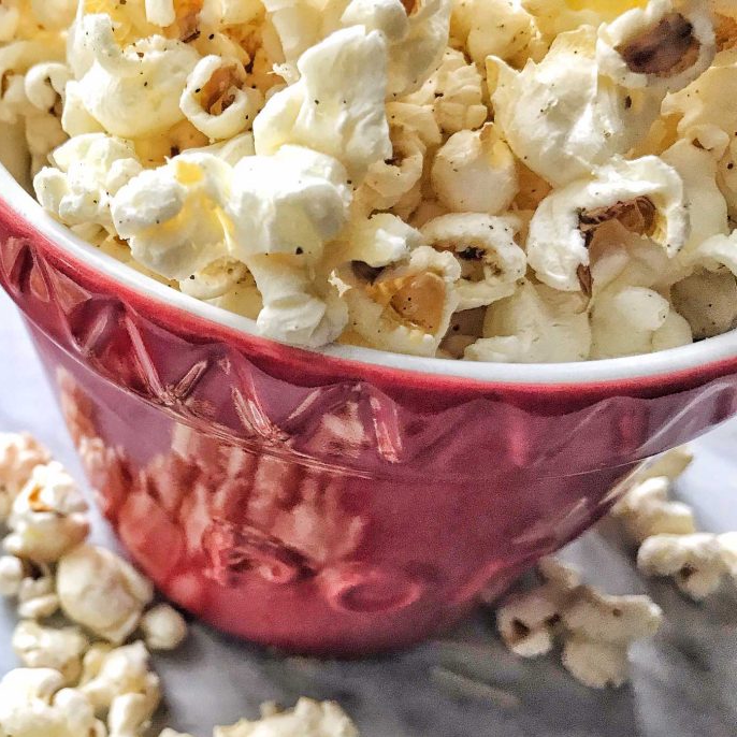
How far from the camera would you say the popped popcorn kernel seen at (578, 625) is? In inches, please.
Approximately 12.1 in.
How much more depth does the point at (696, 664) have than the point at (522, 361)? In inches, please.
Around 3.3 in deeper.
What is the true 3D distance from the point at (522, 361) to the popped popcorn kernel seen at (578, 625)? In inches, please.
Approximately 3.8 in.
